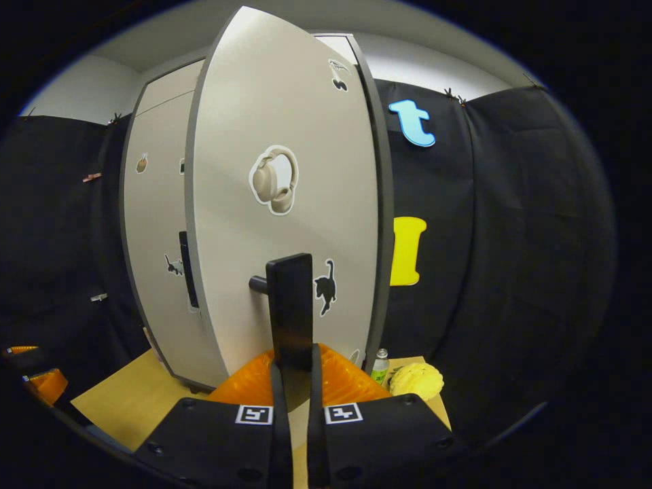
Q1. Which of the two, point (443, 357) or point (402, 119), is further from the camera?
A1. point (443, 357)

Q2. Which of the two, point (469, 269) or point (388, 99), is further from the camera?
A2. point (469, 269)

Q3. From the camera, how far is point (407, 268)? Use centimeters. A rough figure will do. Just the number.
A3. 82

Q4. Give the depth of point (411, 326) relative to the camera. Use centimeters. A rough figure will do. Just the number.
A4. 89

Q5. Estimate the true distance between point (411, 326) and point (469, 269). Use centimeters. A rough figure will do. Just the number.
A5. 40

